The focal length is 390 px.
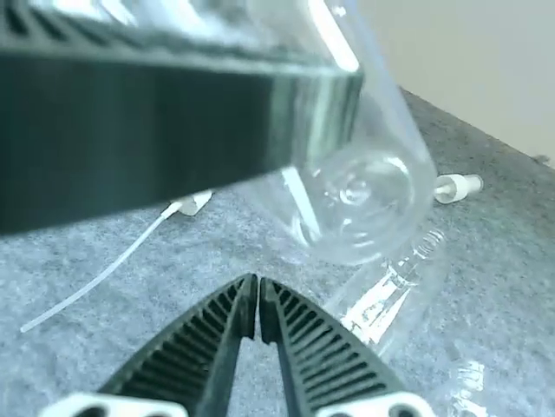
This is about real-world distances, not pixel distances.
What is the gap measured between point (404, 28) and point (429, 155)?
0.150 m

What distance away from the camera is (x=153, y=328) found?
199 millimetres

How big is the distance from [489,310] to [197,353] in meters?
0.228

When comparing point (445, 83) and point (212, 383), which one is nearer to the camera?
point (212, 383)

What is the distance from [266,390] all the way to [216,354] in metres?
0.114

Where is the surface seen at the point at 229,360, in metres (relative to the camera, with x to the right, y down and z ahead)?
(-0.014, 0.037, 0.097)

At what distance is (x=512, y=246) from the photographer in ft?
1.001

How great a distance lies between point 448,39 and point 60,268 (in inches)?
15.51

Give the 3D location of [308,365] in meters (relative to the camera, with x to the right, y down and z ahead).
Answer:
(0.005, 0.034, 0.086)

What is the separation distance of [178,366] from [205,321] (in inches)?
0.68

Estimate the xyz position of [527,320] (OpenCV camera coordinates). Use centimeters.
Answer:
(15.8, 7.3, 25.9)

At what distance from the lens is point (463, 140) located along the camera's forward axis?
1.301 ft

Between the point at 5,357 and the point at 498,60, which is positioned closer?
the point at 5,357

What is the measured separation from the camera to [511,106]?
1.291 feet

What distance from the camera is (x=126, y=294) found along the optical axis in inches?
8.17

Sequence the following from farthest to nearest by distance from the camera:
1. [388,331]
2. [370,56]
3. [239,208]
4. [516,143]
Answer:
[370,56], [516,143], [239,208], [388,331]

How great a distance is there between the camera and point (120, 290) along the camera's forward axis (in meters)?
0.208

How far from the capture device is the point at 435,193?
0.317 meters

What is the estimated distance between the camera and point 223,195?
27.1 centimetres

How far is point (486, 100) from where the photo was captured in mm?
404

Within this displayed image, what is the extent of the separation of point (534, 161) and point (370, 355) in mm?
396

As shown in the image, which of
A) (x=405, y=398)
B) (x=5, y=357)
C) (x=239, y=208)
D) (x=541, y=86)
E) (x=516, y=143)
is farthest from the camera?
(x=516, y=143)

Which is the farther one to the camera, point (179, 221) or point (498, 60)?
point (498, 60)
